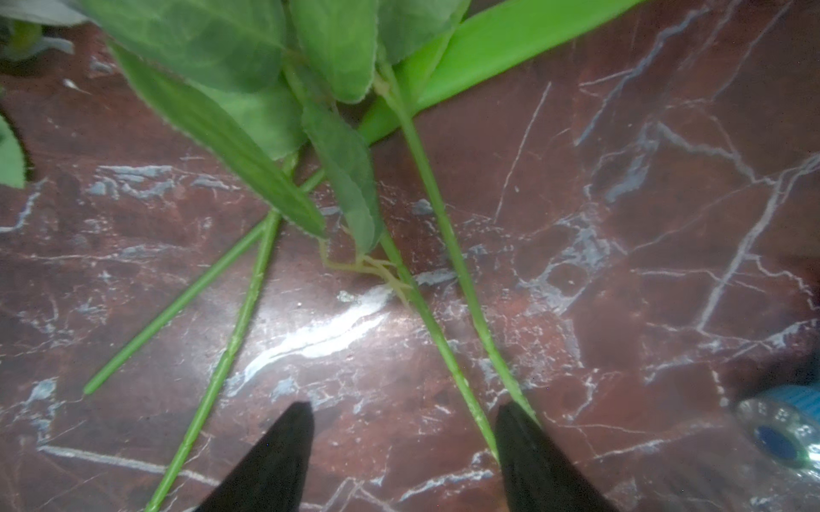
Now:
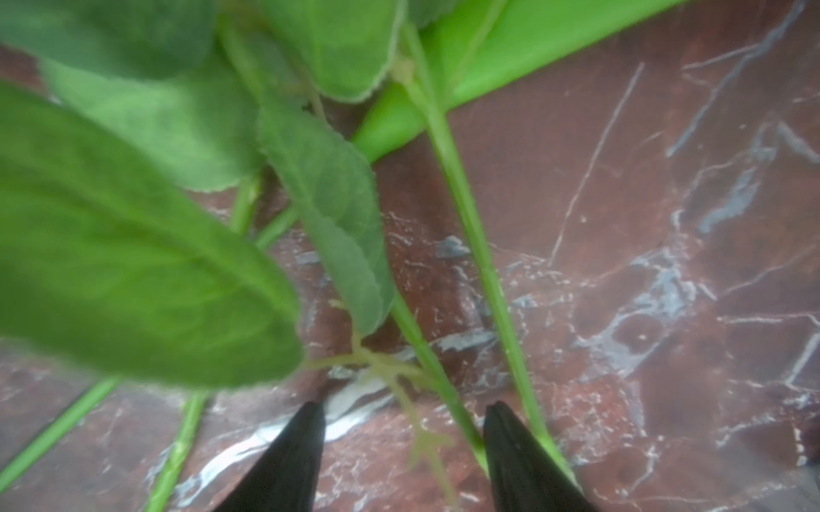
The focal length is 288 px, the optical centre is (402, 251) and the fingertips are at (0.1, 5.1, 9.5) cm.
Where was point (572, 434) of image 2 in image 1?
[522, 360]
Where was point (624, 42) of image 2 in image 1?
[536, 68]
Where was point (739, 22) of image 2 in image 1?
[616, 55]
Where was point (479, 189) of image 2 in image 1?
[440, 167]
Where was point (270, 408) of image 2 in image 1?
[296, 321]
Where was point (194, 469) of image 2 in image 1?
[240, 367]
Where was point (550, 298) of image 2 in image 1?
[496, 248]
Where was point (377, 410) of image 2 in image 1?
[371, 329]
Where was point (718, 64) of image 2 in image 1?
[605, 82]
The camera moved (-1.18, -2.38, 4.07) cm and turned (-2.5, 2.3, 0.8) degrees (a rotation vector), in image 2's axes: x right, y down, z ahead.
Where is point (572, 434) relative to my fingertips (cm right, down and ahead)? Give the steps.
Match in image 1: (522, 360)
Lens distortion: small
Without the rotation = (522, 360) rotated by (2.5, -2.3, -0.8) degrees = (508, 343)
Parallax in y = 343 - 434 = -91 px
Pixels from centre = 343 - 251 = 92 px
Depth = (focal length * move down - pixels from centre * move ahead) / parallax = (288 * (-2.38) - 92 * 4.07) / (-91) = (-685.44 - 374.44) / (-91) = -1059.88 / (-91) = 11.6 cm
Right of the camera ≈ 6.9 cm
Down from the camera ≈ 6.9 cm
From the fingertips = (right, down, depth) - fingertips = (6.9, 6.9, 11.6) - (0.1, 5.1, 9.5) = (6.8, 1.8, 2.1) cm
Between the fingers? no
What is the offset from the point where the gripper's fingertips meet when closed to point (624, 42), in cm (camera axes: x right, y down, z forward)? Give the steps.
Match in image 1: (536, 68)
Lens distortion: small
Without the rotation = (536, 68) rotated by (2.5, -2.3, -0.8) degrees = (523, 52)
Parallax in x = 523 - 624 = -101 px
Pixels from centre = 523 - 402 = 121 px
Depth = (focal length * move right - pixels from centre * move ahead) / parallax = (288 * (-1.18) - 121 * 4.07) / (-101) = (-339.84 - 492.47) / (-101) = -832.31 / (-101) = 8.2 cm
Right of the camera ≈ 6.4 cm
Down from the camera ≈ -5.6 cm
From the fingertips = (right, down, depth) - fingertips = (6.4, -5.6, 8.2) - (0.1, 5.1, 9.5) = (6.3, -10.7, -1.3) cm
Between the fingers? no
